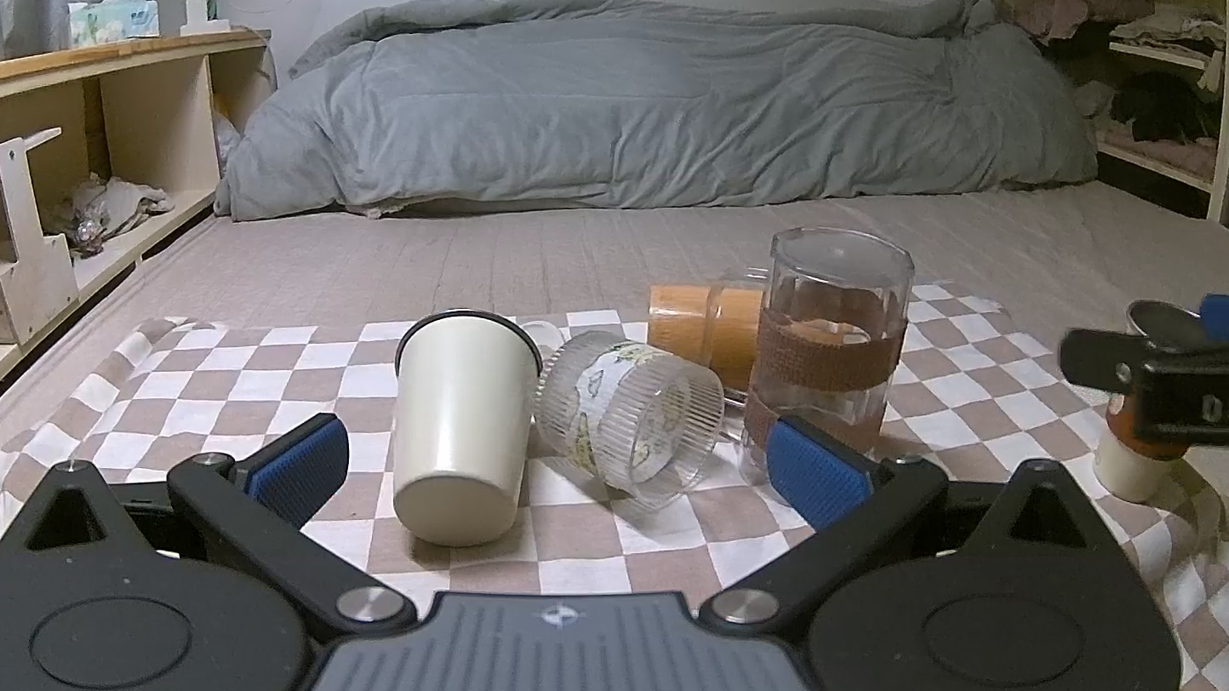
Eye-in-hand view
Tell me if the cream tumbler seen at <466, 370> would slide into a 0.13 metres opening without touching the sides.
yes

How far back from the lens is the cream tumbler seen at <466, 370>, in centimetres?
32.0 centimetres

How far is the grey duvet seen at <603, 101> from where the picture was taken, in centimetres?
107.8 centimetres

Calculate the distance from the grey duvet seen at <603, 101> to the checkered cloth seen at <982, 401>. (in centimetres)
83.8 centimetres

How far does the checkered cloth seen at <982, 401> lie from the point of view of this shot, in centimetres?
36.6 centimetres

